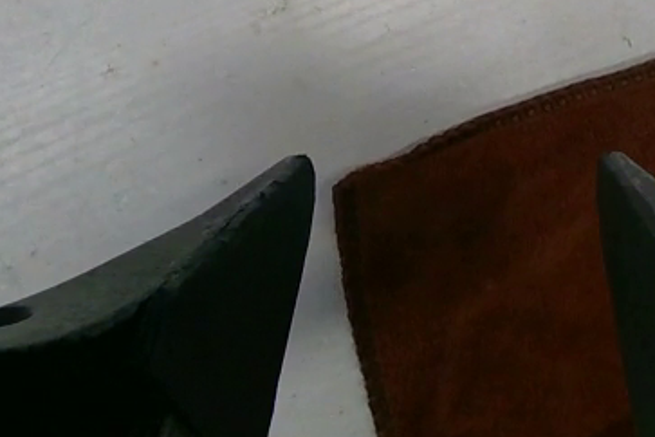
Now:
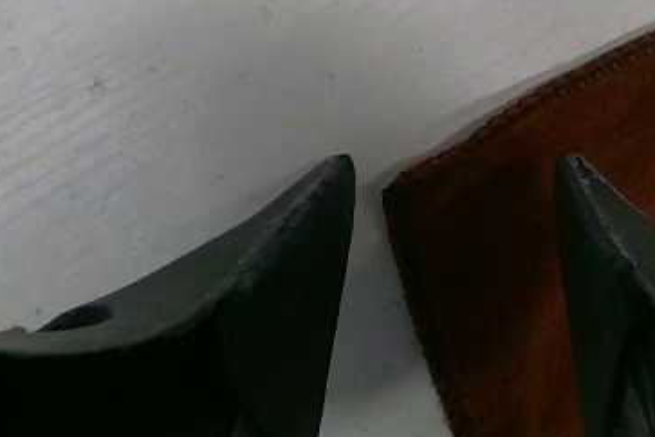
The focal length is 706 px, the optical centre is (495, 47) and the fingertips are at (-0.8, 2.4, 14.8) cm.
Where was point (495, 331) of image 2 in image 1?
[417, 322]
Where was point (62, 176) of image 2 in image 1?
[70, 142]
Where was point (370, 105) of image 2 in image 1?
[333, 114]
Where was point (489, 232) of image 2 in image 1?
[421, 234]
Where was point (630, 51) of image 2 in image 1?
[561, 95]
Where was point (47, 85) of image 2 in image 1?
[70, 67]
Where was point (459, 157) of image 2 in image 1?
[401, 166]
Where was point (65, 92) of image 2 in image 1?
[83, 74]
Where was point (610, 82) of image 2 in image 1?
[541, 119]
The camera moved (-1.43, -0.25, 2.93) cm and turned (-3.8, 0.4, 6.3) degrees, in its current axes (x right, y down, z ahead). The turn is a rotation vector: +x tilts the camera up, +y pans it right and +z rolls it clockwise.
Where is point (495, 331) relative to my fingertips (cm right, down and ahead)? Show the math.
In image 1: (417, 322)
Lens distortion: small
Without the rotation = (417, 322) rotated by (3.8, -0.4, -6.3) degrees = (441, 277)
Disparity in x = 441 - 495 = -54 px
Pixels from centre = 441 - 495 = -54 px
Depth = (focal length * move right - pixels from centre * move ahead) / disparity = (706 * (-1.43) - (-54) * 2.93) / (-54) = (-1009.58 - (-158.22)) / (-54) = -851.36 / (-54) = 15.8 cm
Right of the camera = (x - centre x) * depth / focal length = (495 - 495) * 15.8 / 706 = 0.0 cm
Down from the camera = (y - centre y) * depth / focal length = (331 - 47) * 15.8 / 706 = 6.4 cm
From the fingertips = (right, down, depth) - fingertips = (0.0, 6.4, 15.8) - (-0.8, 2.4, 14.8) = (0.8, 4.0, 1.0) cm
Is that point where the fingertips would close? no
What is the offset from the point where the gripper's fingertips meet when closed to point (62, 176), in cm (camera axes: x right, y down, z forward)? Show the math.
In image 1: (70, 142)
Lens distortion: small
Without the rotation = (70, 142) rotated by (3.8, -0.4, -6.3) degrees = (77, 141)
Disparity in y = 141 - 176 = -35 px
Pixels from centre = 141 - 47 = 94 px
Depth = (focal length * move down - pixels from centre * move ahead) / disparity = (706 * (-0.25) - 94 * 2.93) / (-35) = (-176.5 - 275.42) / (-35) = -451.92 / (-35) = 12.9 cm
Right of the camera = (x - centre x) * depth / focal length = (62 - 495) * 12.9 / 706 = -7.9 cm
Down from the camera = (y - centre y) * depth / focal length = (176 - 47) * 12.9 / 706 = 2.4 cm
From the fingertips = (right, down, depth) - fingertips = (-7.9, 2.4, 12.9) - (-0.8, 2.4, 14.8) = (-7.1, 0.0, -1.9) cm
Is that point where the fingertips would close? no
